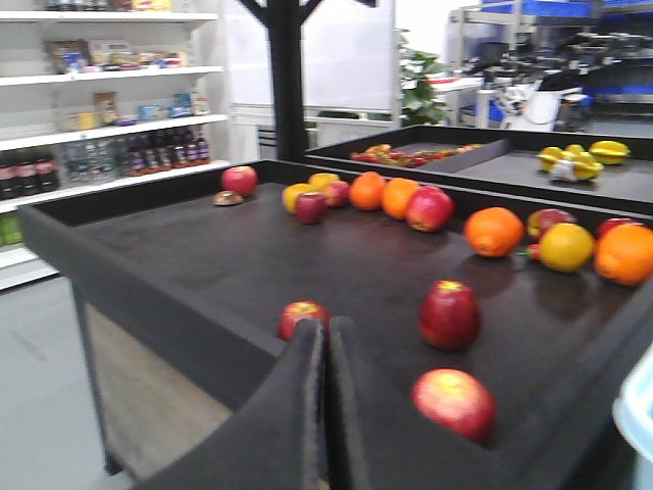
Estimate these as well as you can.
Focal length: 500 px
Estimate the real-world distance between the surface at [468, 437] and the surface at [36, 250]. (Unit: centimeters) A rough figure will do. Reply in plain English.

The straight-line distance between the surface at [468, 437] and the surface at [36, 250] is 100 centimeters.

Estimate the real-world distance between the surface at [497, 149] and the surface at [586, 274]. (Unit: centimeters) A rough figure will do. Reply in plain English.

The straight-line distance between the surface at [497, 149] and the surface at [586, 274] is 101 centimeters.

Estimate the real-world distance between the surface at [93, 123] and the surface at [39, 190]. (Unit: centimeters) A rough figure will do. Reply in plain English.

The straight-line distance between the surface at [93, 123] and the surface at [39, 190] is 46 centimeters.

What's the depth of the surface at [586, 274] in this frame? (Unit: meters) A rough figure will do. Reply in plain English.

The surface at [586, 274] appears at a camera distance of 0.83 meters.

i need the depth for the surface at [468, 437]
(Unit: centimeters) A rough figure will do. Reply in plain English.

The estimated depth of the surface at [468, 437] from the camera is 43 centimeters.

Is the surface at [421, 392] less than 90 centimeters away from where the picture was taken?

yes

